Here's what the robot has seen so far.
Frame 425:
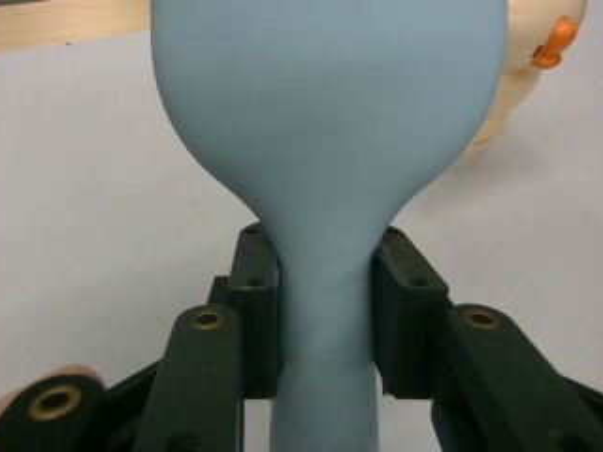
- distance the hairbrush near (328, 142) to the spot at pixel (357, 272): 0.03m
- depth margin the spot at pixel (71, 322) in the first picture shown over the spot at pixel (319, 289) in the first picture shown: 0.09m
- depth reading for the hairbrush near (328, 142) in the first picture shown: 0.08m
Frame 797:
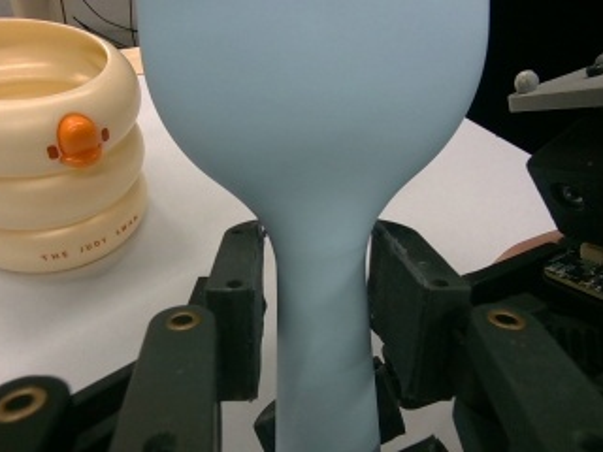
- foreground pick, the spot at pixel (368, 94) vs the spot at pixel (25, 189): the spot at pixel (368, 94)
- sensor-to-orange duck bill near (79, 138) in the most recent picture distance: 0.16m
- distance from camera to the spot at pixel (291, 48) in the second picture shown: 0.07m
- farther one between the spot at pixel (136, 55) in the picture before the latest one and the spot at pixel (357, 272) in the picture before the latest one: the spot at pixel (136, 55) in the picture before the latest one
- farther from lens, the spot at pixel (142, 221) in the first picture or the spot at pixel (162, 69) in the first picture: the spot at pixel (142, 221) in the first picture
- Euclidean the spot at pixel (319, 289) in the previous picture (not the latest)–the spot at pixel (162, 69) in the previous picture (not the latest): 0.05m
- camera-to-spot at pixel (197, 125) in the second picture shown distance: 0.08m
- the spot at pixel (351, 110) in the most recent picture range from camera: 0.08m
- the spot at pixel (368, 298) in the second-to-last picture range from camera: 0.09m
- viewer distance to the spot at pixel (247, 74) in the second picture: 0.07m
